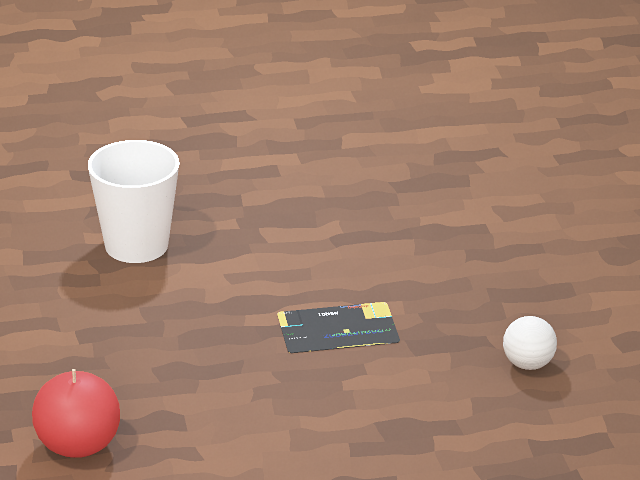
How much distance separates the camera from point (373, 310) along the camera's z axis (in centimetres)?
186.9

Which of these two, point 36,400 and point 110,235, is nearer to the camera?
point 36,400

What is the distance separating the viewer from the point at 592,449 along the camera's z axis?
5.672ft

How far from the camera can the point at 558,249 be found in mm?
1944

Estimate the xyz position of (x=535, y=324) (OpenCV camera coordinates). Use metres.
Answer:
(0.158, 0.062, 1.789)

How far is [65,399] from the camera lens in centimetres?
168.4

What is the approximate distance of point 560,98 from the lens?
7.044ft

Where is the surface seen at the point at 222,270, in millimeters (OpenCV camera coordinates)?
(-77, 24, 1915)

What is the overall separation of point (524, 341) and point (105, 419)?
317 millimetres

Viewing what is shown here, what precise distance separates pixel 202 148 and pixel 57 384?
0.424m

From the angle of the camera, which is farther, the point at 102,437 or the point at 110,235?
the point at 110,235

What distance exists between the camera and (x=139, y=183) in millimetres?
1943

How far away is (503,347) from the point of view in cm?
180.4

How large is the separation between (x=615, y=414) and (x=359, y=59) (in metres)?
0.556

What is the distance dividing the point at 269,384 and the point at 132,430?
0.112 metres

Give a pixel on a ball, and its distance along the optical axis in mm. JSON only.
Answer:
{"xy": [530, 343], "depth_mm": 1782}

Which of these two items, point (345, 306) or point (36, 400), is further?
point (345, 306)

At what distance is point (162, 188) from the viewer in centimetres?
188.4
